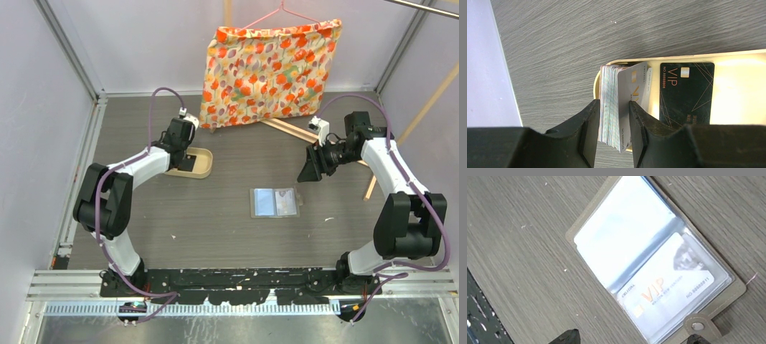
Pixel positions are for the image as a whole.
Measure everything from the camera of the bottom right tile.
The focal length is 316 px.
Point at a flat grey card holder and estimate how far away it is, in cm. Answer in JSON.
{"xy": [653, 254], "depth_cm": 27.5}
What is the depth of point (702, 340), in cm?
13.6
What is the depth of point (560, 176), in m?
0.325
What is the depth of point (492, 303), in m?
0.404
